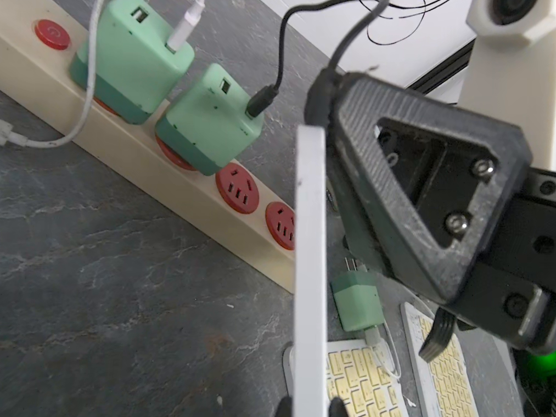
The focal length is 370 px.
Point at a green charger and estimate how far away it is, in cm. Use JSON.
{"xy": [142, 69], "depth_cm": 17.5}
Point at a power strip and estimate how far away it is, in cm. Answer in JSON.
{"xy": [14, 35], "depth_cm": 17.2}
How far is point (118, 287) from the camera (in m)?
0.187
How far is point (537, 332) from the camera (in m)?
0.122
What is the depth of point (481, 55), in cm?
16.8
